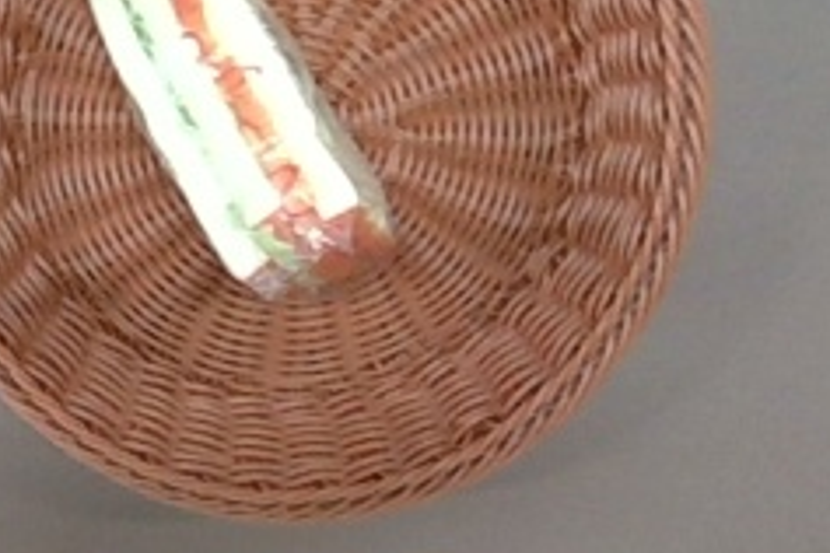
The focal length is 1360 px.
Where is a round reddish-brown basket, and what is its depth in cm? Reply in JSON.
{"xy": [495, 320], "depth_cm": 54.3}
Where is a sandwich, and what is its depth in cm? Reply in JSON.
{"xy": [232, 99], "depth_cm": 43.9}
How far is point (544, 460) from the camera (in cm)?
58.1
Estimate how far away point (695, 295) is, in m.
0.56
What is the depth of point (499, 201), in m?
0.53
